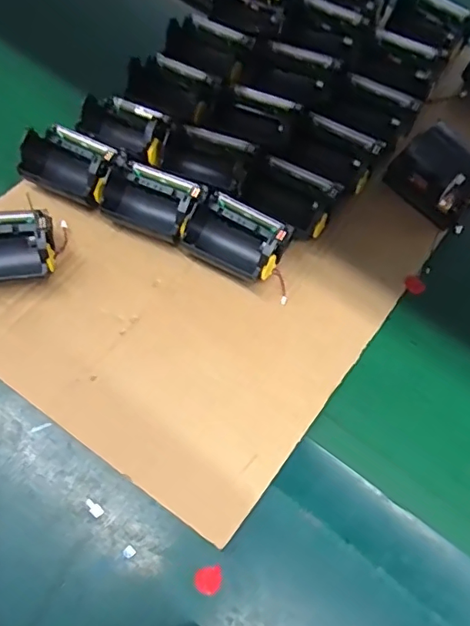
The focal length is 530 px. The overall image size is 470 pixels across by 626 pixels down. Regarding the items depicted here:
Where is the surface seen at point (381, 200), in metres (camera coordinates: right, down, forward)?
(0.118, -0.089, 0.456)

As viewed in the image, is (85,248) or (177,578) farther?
(85,248)

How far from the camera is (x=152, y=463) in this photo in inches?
13.27

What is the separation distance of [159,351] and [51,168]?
0.593ft

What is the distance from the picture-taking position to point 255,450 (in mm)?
348

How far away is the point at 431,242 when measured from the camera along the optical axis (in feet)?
1.461

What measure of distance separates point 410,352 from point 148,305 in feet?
0.659

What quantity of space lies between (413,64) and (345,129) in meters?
0.096

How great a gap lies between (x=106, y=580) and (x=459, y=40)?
52.5 cm

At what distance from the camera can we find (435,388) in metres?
0.402

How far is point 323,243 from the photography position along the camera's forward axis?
0.442m

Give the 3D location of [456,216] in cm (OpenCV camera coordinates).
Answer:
(17.2, -7.3, 44.3)

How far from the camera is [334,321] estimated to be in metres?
0.412

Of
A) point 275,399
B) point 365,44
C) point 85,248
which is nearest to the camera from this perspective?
point 275,399

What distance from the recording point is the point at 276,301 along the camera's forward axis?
1.349 feet

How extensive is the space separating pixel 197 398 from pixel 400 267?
0.648ft

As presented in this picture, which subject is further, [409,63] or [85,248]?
[409,63]

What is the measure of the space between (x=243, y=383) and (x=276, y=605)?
0.147 metres

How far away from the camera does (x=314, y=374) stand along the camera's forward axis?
0.386 metres

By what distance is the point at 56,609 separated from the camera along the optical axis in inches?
11.86

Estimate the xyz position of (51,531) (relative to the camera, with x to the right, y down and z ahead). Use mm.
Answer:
(-117, 140, 318)

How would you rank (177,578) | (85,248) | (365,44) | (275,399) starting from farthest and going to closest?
(365,44) > (85,248) > (275,399) > (177,578)

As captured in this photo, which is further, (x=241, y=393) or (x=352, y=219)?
(x=352, y=219)
